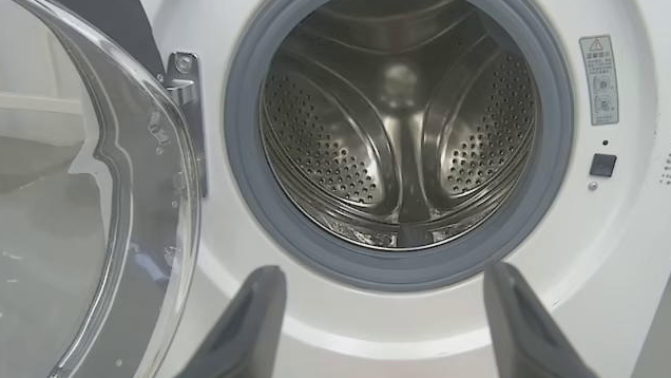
What is the direct line distance between the surface at (x=289, y=207) and the surface at (x=640, y=118)? [inches] Use a full sentence. Answer: Going straight from the surface at (x=289, y=207) to the surface at (x=640, y=118) covers 13.7 inches.
Guess how far the surface at (x=640, y=118) is from the lens. [inches] Use a full sentence. Answer: The camera sees the surface at (x=640, y=118) at a depth of 17.2 inches.
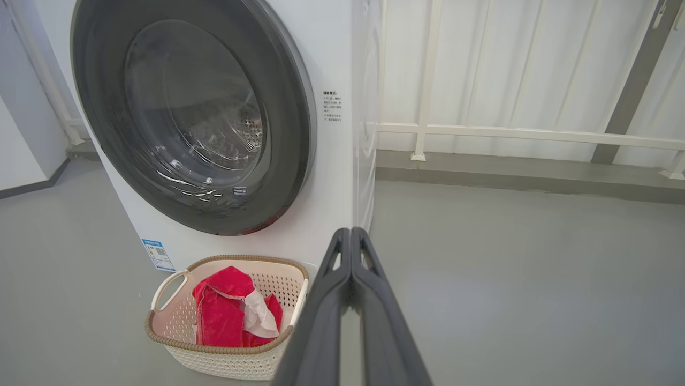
What is the direct line distance between the surface at (x=449, y=358) and the surface at (x=453, y=265)? [inches] Use a full sentence. Answer: Going straight from the surface at (x=449, y=358) to the surface at (x=453, y=265) covers 11.0 inches.
Guess how far the surface at (x=453, y=265) is from the lens. [inches] Use a full sentence. Answer: The camera sees the surface at (x=453, y=265) at a depth of 29.3 inches.
